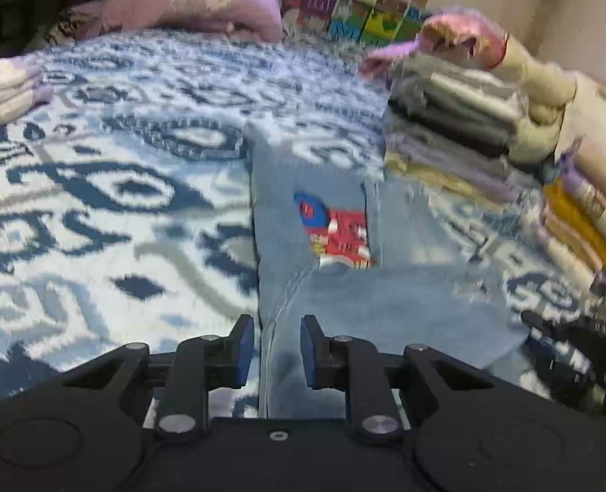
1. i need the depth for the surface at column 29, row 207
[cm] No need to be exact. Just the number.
23
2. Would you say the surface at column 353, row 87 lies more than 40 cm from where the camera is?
yes
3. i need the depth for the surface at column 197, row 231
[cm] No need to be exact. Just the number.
28
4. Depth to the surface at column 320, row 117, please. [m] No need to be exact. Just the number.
0.61
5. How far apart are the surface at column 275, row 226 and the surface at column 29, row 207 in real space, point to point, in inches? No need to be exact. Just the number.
9
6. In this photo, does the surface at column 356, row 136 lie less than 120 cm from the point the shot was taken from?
yes
